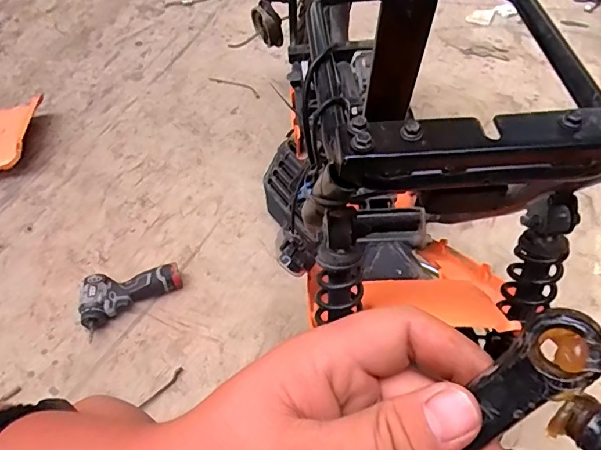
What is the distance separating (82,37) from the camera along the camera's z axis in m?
1.719

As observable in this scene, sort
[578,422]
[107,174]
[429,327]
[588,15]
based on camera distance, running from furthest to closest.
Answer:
1. [588,15]
2. [107,174]
3. [429,327]
4. [578,422]

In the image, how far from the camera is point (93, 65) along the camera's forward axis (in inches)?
61.75

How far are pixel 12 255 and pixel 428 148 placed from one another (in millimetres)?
1008

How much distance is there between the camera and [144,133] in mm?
1329

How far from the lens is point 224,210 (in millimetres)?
1136

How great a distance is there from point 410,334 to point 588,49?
1.846 metres

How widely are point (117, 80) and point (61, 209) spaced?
598 mm

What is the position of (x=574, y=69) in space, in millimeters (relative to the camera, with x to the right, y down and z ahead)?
(226, -128, 398)

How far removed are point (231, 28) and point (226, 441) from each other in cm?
196.3

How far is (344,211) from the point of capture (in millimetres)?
415

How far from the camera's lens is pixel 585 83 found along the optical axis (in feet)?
1.266

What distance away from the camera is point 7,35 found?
1673 mm

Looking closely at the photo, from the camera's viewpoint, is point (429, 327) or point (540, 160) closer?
point (429, 327)

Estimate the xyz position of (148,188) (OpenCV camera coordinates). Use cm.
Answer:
(-39.1, -9.3, 117.8)

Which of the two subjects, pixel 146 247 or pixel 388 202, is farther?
pixel 146 247

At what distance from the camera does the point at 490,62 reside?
161.4cm

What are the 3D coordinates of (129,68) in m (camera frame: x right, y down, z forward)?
(-0.588, -0.539, 1.574)

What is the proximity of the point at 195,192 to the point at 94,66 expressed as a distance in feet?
2.440

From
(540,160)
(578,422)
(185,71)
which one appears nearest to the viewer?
(578,422)

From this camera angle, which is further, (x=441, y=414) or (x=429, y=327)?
(x=429, y=327)

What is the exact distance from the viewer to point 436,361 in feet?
0.558

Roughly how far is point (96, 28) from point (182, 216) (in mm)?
1126
